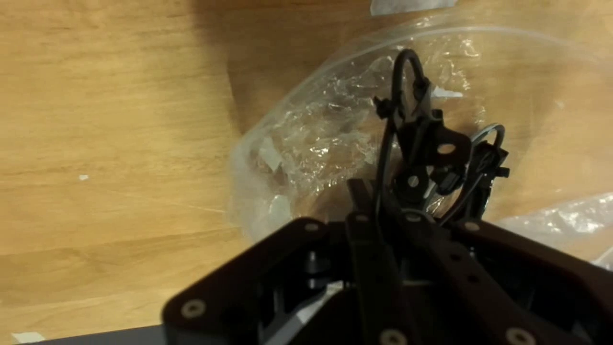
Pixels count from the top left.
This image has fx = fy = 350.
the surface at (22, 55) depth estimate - 15.6 cm.
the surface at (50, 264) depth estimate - 26.0 cm.
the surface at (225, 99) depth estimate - 18.5 cm.
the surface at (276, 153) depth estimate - 21.3 cm.
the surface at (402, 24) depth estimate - 16.9 cm.
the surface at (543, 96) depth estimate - 21.1 cm.
